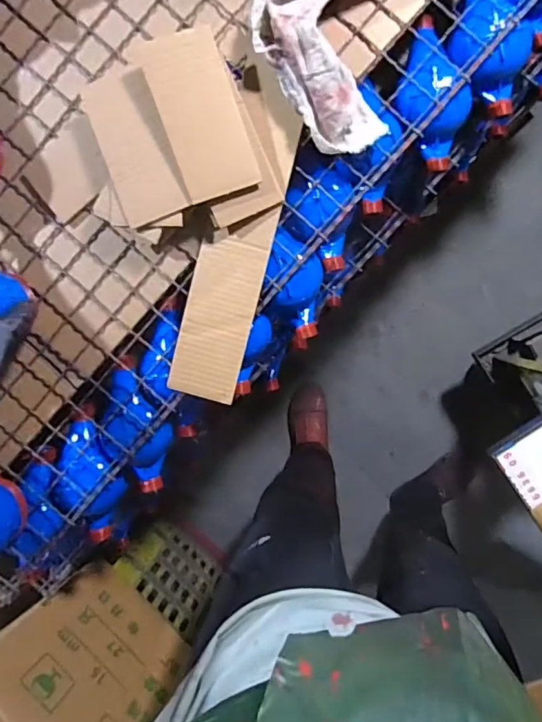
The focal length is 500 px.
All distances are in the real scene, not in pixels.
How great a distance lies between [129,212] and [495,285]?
94.2 cm

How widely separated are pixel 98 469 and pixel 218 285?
261 mm

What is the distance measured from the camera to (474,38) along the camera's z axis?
1.611 feet

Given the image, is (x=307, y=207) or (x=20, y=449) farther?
(x=20, y=449)

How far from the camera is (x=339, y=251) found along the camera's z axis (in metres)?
0.566

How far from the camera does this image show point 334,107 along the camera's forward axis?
1.569 ft

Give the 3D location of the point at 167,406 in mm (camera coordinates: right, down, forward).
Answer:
(-112, 49, 564)

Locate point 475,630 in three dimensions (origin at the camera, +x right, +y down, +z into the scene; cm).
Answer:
(12.1, 15.8, 28.9)

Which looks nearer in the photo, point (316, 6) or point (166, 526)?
point (316, 6)

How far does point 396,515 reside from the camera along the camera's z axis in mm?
1238

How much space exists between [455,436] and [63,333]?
954 mm

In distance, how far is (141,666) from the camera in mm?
749

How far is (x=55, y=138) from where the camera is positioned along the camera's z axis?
550 millimetres

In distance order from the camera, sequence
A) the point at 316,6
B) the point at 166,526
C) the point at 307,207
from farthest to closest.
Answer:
the point at 166,526, the point at 307,207, the point at 316,6

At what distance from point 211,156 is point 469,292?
876mm

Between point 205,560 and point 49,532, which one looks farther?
point 205,560

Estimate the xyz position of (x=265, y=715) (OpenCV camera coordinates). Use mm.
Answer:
(-2, 174, 250)

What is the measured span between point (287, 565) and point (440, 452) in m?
0.755

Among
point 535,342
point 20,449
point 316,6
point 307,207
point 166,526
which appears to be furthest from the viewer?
point 166,526

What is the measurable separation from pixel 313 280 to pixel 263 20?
258 mm

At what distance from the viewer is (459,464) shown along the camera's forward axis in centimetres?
117.4

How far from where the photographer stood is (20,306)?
1.695 ft

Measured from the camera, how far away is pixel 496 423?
3.412 ft
